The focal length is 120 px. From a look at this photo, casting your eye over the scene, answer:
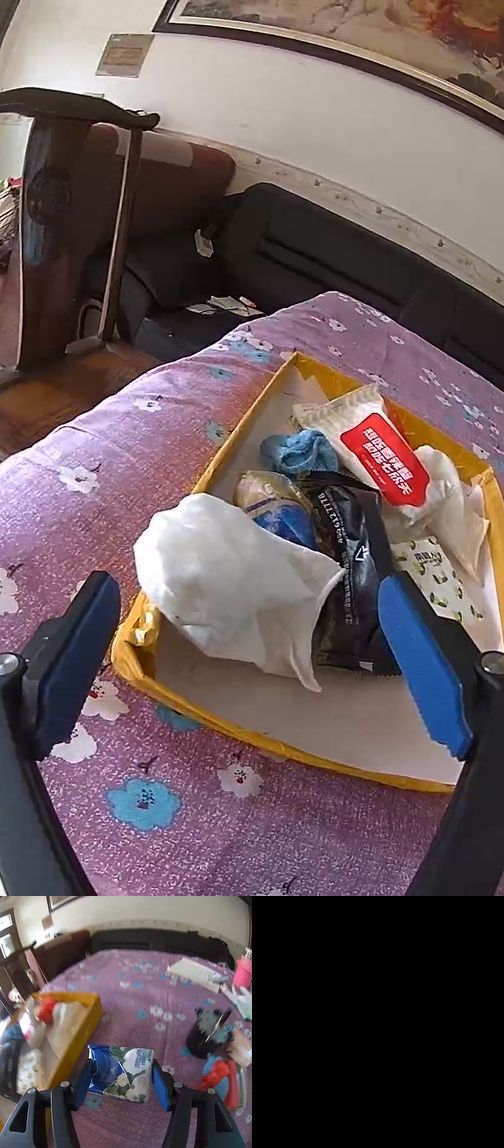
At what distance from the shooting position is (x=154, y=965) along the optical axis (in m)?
0.402

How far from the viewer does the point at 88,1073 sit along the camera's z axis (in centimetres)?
9.3

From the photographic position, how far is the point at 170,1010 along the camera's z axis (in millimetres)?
233

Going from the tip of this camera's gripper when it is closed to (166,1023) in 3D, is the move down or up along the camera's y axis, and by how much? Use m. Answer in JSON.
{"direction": "up", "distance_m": 0.043}

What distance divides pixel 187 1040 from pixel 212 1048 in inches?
2.01

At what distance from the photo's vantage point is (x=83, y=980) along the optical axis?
0.357m

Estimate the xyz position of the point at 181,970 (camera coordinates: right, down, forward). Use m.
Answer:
(0.200, -0.189, 0.367)

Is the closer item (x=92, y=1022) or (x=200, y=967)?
(x=92, y=1022)

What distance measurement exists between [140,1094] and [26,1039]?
0.729 ft

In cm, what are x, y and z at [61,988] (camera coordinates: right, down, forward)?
(-19.7, -10.9, 32.1)

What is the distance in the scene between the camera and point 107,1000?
0.265 meters

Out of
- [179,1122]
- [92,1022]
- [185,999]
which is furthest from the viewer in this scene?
[185,999]

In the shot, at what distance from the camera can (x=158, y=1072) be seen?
9.1 cm

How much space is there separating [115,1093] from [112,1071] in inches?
0.84

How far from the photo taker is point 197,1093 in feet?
0.204

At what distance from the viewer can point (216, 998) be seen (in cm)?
25.8

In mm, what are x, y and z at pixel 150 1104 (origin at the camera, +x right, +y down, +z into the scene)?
(33, 105, 124)

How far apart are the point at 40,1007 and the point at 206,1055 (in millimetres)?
340

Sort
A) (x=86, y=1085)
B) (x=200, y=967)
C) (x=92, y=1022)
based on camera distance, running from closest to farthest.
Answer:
(x=86, y=1085) < (x=92, y=1022) < (x=200, y=967)

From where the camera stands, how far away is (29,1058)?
0.146 m

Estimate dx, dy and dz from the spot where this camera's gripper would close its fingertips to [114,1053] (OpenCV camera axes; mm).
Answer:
(-6, -14, -15)

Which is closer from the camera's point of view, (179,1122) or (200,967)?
(179,1122)

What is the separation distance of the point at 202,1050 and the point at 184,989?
194mm

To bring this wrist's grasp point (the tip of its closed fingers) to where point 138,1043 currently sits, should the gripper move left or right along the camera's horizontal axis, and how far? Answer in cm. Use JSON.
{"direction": "right", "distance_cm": 2.4}

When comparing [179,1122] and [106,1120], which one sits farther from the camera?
[106,1120]

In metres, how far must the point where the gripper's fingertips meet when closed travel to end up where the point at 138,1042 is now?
0.070
